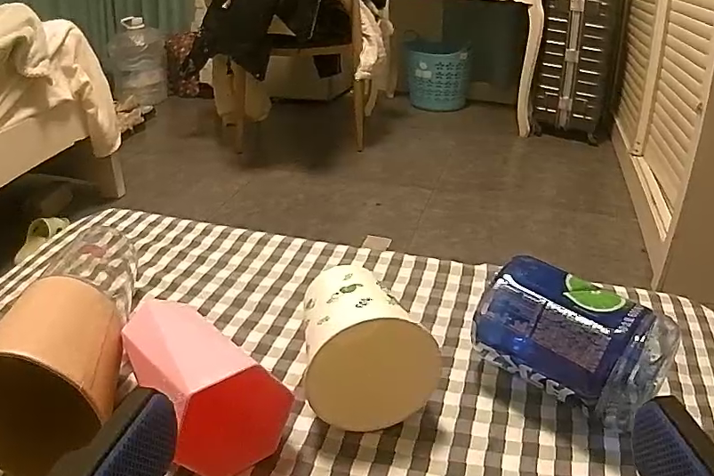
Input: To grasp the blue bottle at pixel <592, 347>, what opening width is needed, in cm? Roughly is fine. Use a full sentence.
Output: The estimated width of the blue bottle at pixel <592, 347> is 6 cm.
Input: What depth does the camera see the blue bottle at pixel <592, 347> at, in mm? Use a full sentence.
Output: In this image, the depth of the blue bottle at pixel <592, 347> is roughly 266 mm.
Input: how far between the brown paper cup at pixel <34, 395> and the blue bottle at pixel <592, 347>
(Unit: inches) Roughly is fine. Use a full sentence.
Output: Measured point to point, the brown paper cup at pixel <34, 395> and the blue bottle at pixel <592, 347> are 12 in apart.
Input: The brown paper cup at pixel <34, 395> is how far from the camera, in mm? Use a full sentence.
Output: From where the picture was taken, the brown paper cup at pixel <34, 395> is about 249 mm away.
